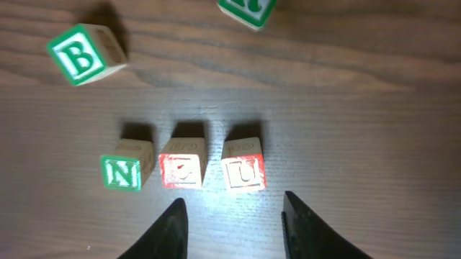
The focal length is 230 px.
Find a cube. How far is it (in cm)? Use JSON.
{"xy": [85, 51], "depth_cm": 14.7}
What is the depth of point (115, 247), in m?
0.248
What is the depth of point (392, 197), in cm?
20.7
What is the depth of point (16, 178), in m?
0.222
